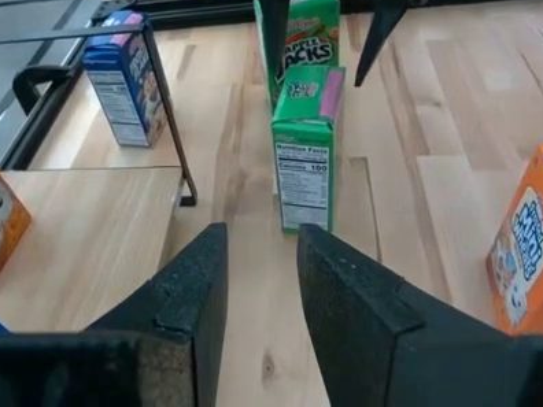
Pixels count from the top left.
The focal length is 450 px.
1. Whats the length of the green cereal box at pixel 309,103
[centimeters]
12.8 cm.
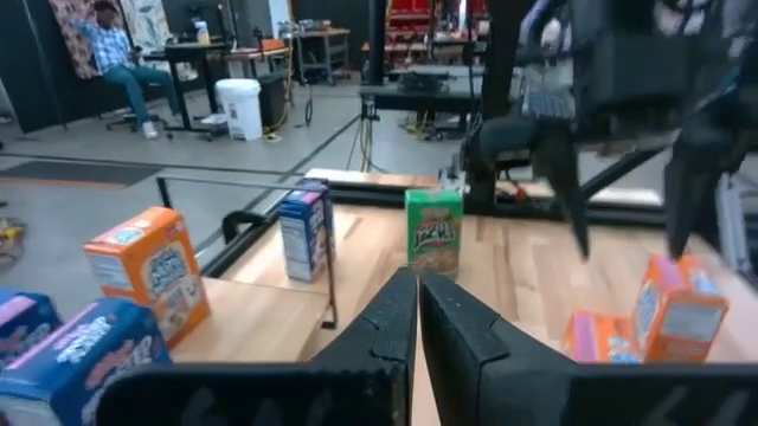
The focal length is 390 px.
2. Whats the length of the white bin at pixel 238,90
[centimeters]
60.7 cm.
